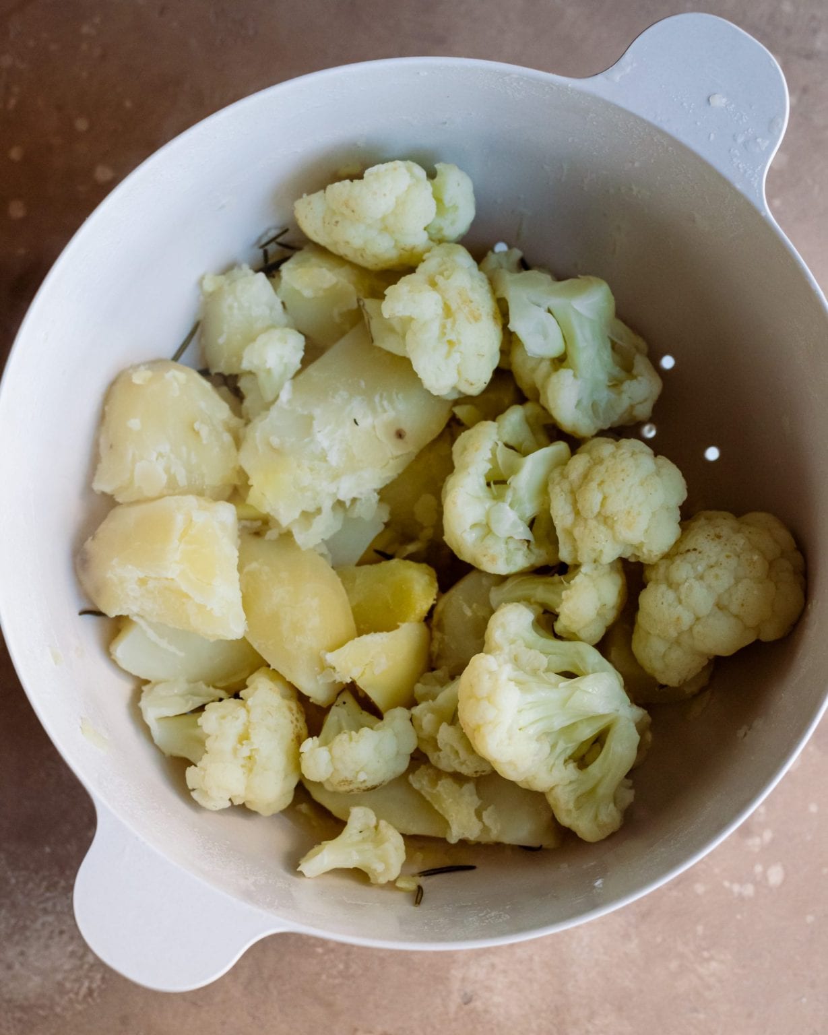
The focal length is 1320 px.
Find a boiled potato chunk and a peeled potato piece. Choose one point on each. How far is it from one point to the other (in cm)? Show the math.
Boiled potato chunk: at (426, 821), depth: about 38.6 cm
Peeled potato piece: at (295, 612), depth: about 38.2 cm
Offset in the image plane: about 7.2 cm
Depth offset = 38.6 - 38.2 = 0.4 cm
Total distance = sqrt(offset in the image plane^2 + depth offset^2) = sqrt(7.2^2 + 0.4^2) = 7.2 cm
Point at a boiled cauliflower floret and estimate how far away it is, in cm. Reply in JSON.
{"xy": [552, 722], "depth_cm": 37.0}
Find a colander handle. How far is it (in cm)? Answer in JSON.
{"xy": [157, 913], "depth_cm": 34.4}
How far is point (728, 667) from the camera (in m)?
0.39
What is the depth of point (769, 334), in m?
0.37
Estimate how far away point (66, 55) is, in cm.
43.7
